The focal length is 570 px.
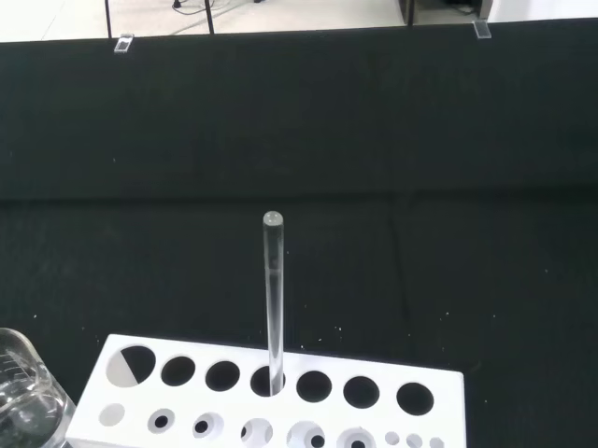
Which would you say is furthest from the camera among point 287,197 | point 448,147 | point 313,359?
point 448,147

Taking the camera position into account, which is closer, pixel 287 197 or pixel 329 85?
pixel 287 197

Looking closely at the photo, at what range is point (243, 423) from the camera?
0.332m

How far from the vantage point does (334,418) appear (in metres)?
0.331

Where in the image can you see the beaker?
[28, 402]

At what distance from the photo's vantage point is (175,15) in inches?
95.41

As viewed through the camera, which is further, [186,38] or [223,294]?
[186,38]

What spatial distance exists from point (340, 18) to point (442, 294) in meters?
2.112

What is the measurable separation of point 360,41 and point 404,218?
341 millimetres

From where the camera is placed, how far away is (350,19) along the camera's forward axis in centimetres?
238.2

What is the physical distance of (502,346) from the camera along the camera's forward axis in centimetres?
45.8

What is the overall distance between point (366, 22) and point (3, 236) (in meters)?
2.056

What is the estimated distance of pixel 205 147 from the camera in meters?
0.648

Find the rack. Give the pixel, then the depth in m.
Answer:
[281,397], 0.341 m

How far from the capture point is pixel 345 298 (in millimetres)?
496

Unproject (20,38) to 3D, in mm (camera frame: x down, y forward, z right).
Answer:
(-764, 2356, -1151)

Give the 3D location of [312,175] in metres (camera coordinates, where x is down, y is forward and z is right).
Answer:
(-0.053, 0.607, 0.012)

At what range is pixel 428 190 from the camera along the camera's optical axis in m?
0.583

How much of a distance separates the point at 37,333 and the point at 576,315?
1.475 feet

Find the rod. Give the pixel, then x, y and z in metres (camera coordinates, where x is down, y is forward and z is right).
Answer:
[273, 299], at (0.034, 0.263, -0.013)
